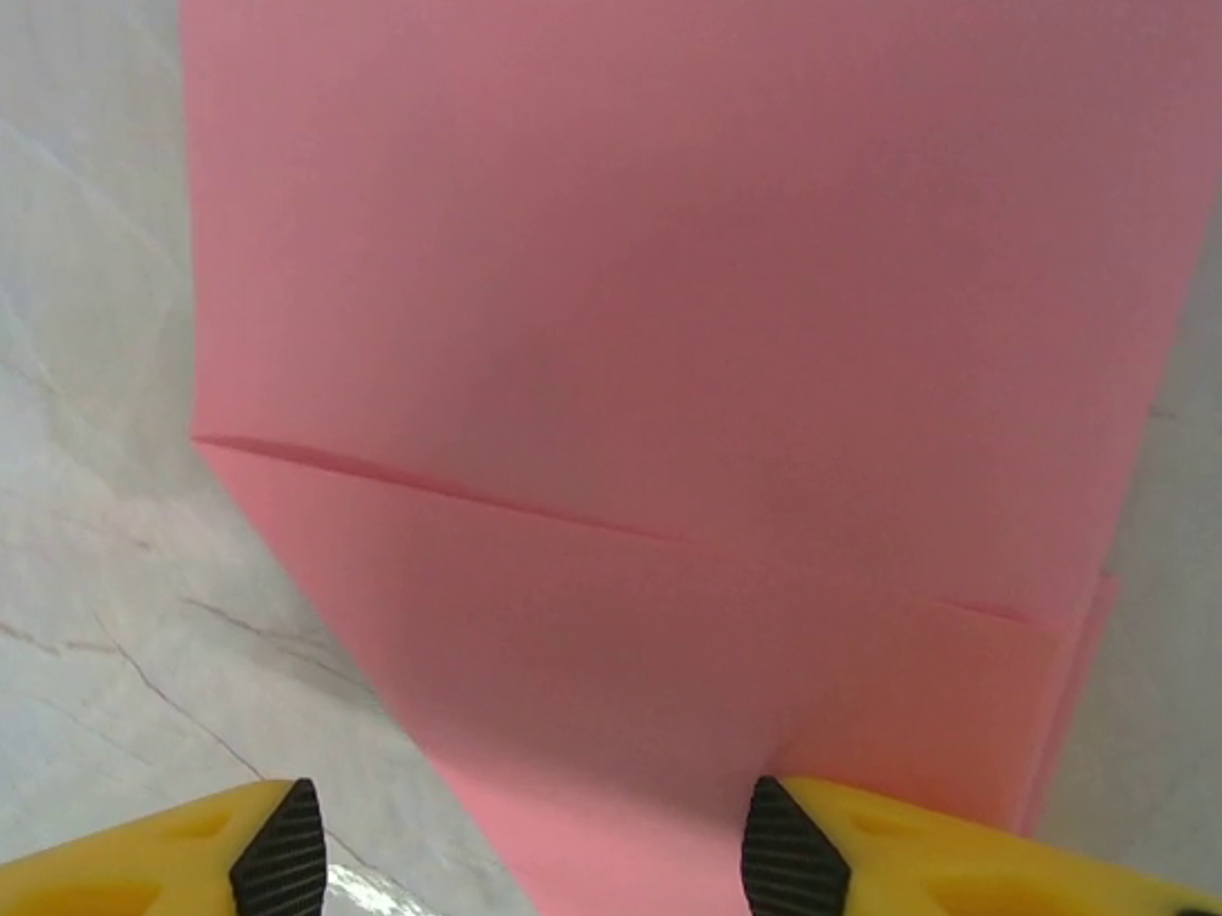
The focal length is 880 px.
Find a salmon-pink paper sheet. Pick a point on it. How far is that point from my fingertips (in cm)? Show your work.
Where the fingertips would meet: pixel (537, 823), depth: about 9.3 cm
Salmon-pink paper sheet: pixel (684, 322), depth: about 8.1 cm
Forward = object depth - fingertip depth = 8.1 - 9.3 = -1.2 cm
Right of the fingertips: about 1.3 cm
Down from the fingertips: about -5.1 cm
Total distance = sqrt(forward^2 + right^2 + down^2) = sqrt((-1.2)^2 + 1.3^2 + (-5.1)^2) = 5.4 cm
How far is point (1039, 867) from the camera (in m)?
0.069
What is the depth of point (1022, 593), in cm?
7.7
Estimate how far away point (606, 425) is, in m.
0.086
